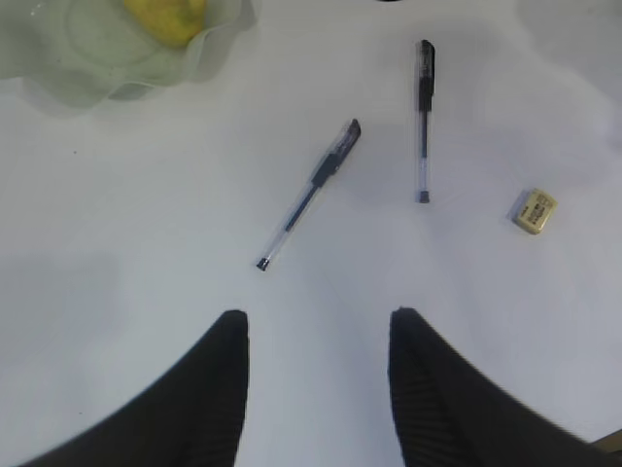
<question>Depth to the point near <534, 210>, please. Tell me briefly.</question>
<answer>The camera is 39.6 centimetres from the point near <534, 210>.</answer>
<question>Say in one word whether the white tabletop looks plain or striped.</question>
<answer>Plain</answer>
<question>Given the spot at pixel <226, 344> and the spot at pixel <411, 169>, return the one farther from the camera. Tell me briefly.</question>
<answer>The farther one is the spot at pixel <411, 169>.</answer>
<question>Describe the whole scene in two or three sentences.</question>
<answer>Two pens with black caps and clear barrels lie on a white surface, with a small tan block to their right. A pale green, wavy-edged dish holding something yellow is partly visible at the top left. Two dark gripper fingers reach in from the bottom edge.</answer>
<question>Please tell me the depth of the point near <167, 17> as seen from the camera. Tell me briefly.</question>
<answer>It's roughly 37.6 centimetres from the lens.</answer>
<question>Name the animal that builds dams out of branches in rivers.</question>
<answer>The beaver</answer>
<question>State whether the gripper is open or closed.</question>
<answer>The gripper is open.</answer>
